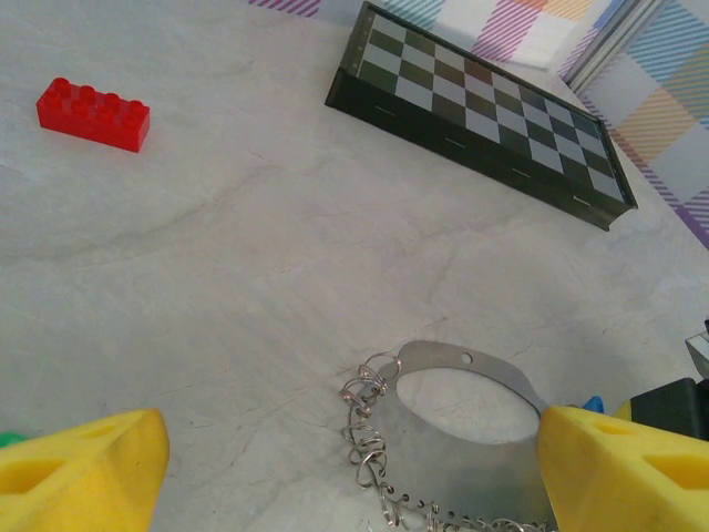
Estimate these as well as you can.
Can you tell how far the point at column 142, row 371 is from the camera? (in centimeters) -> It's roughly 23.2 cm from the lens.
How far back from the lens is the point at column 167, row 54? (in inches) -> Depth: 15.5 in.
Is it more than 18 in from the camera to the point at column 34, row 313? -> no
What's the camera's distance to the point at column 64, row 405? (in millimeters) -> 210 mm or so.
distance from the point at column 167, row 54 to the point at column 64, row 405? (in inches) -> That's roughly 12.6 in.
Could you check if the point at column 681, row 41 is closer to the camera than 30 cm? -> no
